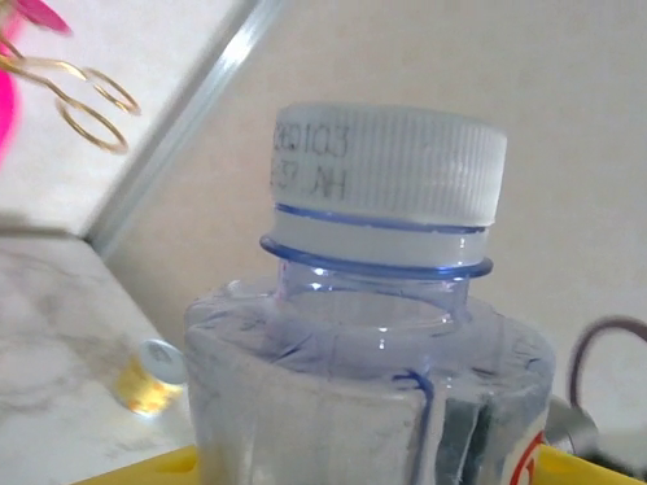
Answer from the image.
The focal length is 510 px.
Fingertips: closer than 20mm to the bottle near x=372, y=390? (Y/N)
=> N
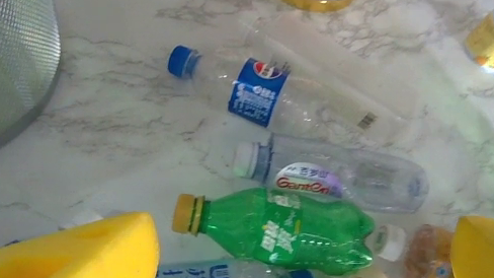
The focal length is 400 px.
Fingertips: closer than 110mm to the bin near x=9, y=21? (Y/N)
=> N
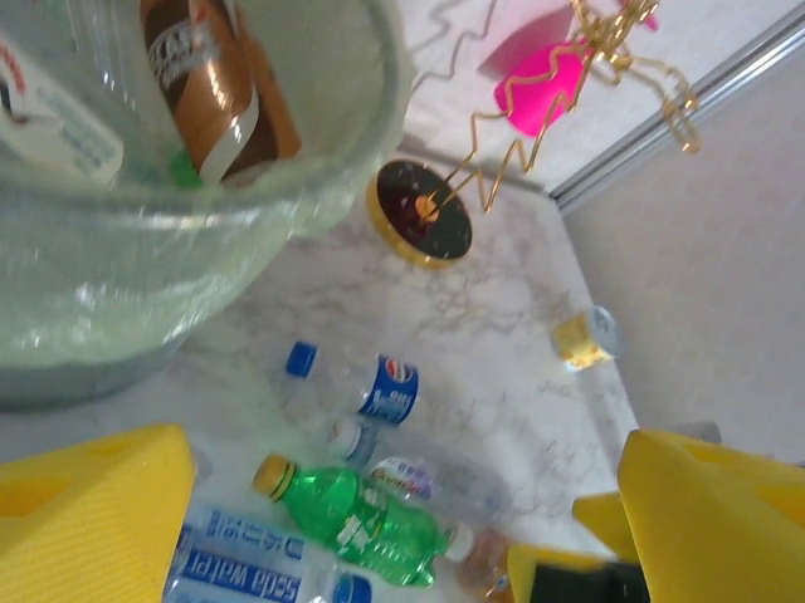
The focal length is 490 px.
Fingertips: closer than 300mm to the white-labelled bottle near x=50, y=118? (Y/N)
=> Y
